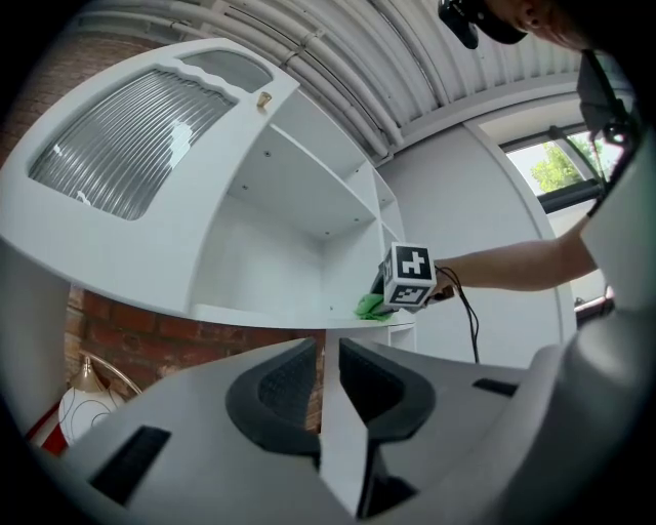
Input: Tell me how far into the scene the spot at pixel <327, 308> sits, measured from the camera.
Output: approx. 51.5 centimetres
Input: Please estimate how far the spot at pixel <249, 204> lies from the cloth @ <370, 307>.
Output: approx. 43.9 centimetres
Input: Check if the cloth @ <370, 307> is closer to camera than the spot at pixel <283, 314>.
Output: yes
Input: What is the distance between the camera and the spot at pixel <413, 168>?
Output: approx. 115.2 centimetres
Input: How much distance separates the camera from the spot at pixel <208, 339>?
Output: approx. 32.0 centimetres
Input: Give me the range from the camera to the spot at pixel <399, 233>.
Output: approx. 72.0 centimetres
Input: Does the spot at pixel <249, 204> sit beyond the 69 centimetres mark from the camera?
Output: no
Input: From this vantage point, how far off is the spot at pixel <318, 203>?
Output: approx. 42.5 centimetres
